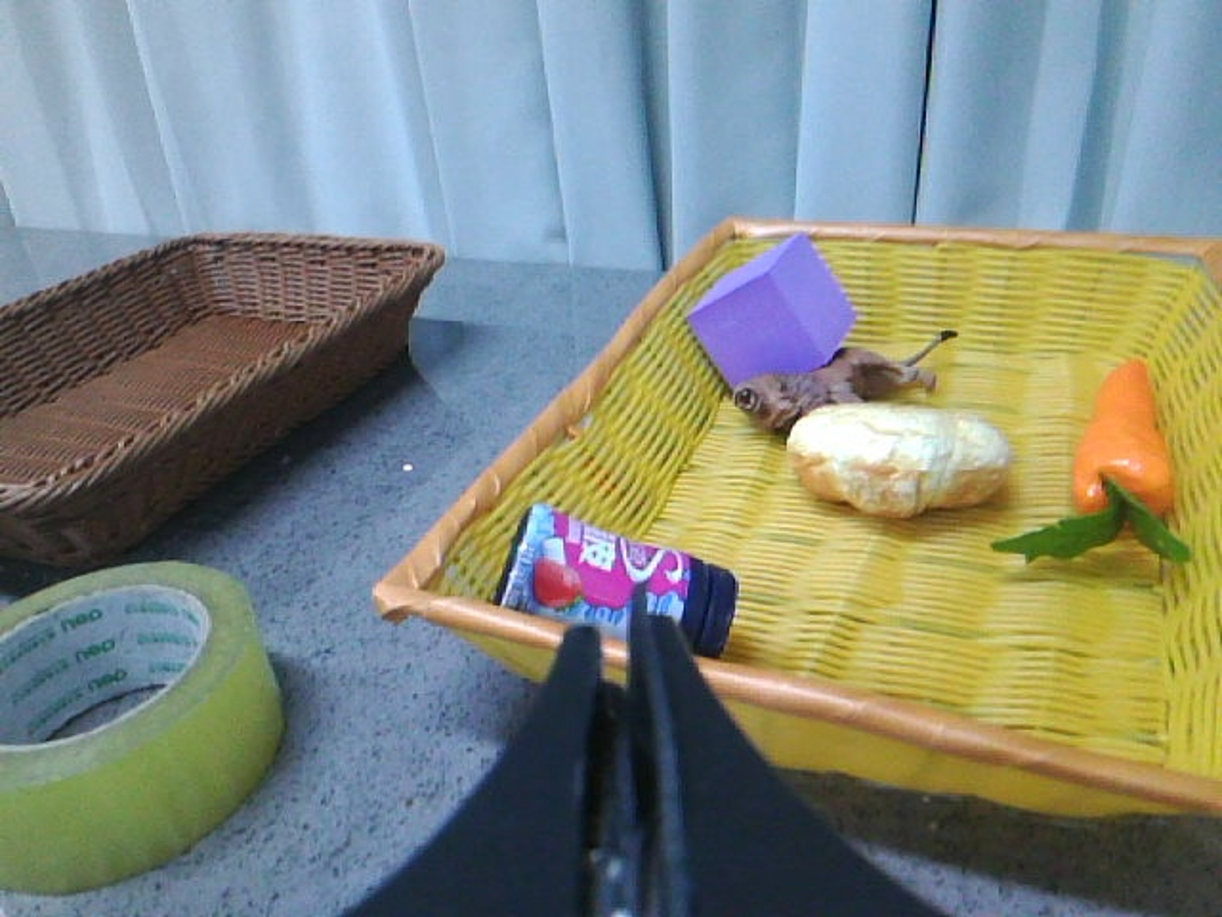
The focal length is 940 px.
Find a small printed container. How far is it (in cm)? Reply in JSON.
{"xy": [621, 579], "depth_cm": 32.3}
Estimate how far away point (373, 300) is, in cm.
55.8
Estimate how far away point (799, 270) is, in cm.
49.9
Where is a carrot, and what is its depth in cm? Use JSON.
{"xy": [1121, 440], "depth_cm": 40.7}
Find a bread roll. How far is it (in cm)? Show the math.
Pixel: (898, 461)
Endpoints: (791, 461), (1012, 461)
Span in the image = 1012 - 791 = 221 px
Actual span ~ 9.4 cm
Depth = focal length * actual span / span in the image = 940 * 9.4 / 221 = 40.0 cm
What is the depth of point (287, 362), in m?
0.50
